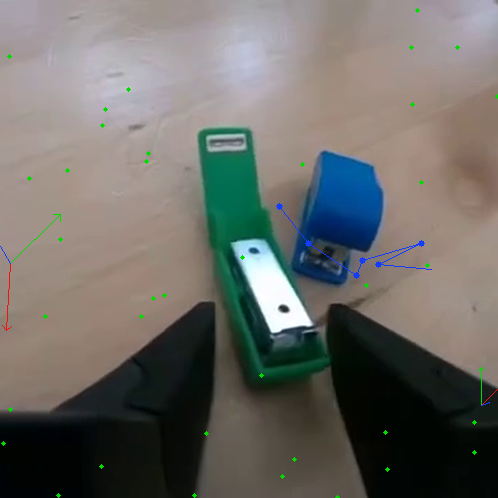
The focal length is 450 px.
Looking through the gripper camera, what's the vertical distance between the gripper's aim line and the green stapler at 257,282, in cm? 1.0 cm up relative to the gripper axis.
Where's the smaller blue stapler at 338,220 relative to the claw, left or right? Hmm, right.
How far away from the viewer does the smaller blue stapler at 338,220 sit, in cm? Looks like 11.3 cm.
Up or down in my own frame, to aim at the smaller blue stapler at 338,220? Up from the camera's view.
